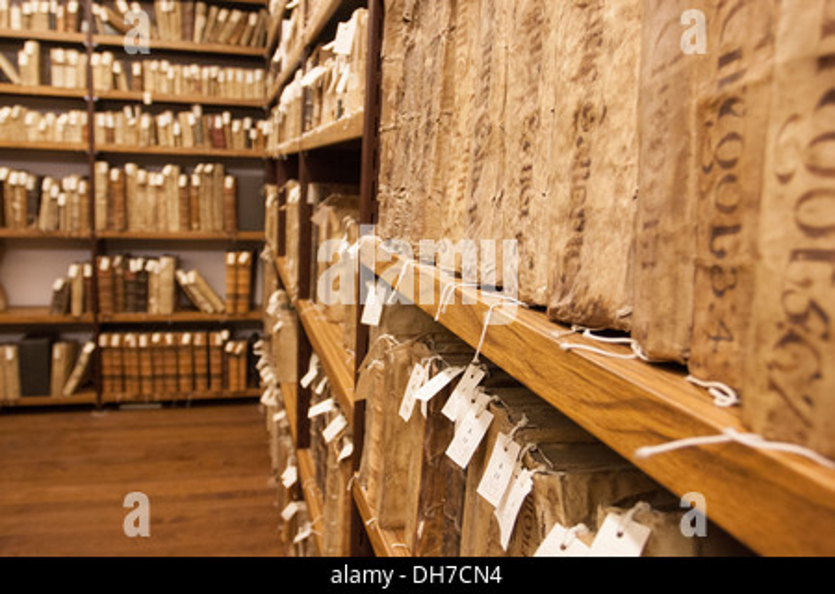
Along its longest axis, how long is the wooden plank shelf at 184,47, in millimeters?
~842 millimeters.
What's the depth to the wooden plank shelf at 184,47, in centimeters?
~488.8 centimeters.
